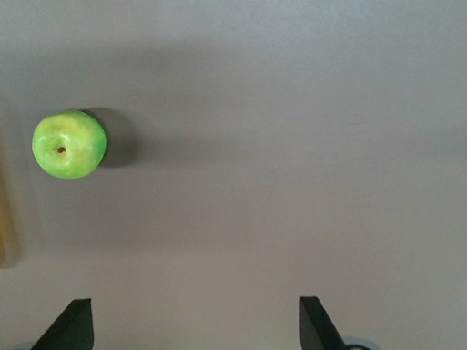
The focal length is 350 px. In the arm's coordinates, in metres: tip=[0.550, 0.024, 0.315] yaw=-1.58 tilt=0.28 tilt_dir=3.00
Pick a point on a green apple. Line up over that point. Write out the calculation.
Green apple: pixel (68, 141)
Where the gripper would land: (217, 127)
Offset right in the picture ~ -0.165 m
Offset up in the picture ~ 0.001 m
Picture right, in the arm's axes = (cos(yaw), sin(yaw)) = (cos(-1.58), sin(-1.58)) = (-0.009, -1.000)
Picture up, in the arm's axes = (-sin(yaw), cos(yaw)) = (1.000, -0.009)
Move = offset right * picture right + offset up * picture up = -0.165 * (-0.009, -1.000) + 0.001 * (1.000, -0.009) = (0.002, 0.165) m
New position = tip + move = (0.550, 0.024) + (0.002, 0.165) = (0.552, 0.189) m
Distance to move = sqrt(0.002**2 + 0.165**2) = 0.165 m
Lined up to begin with (within 0.02 m)? 0.165 >= 0.02, so no
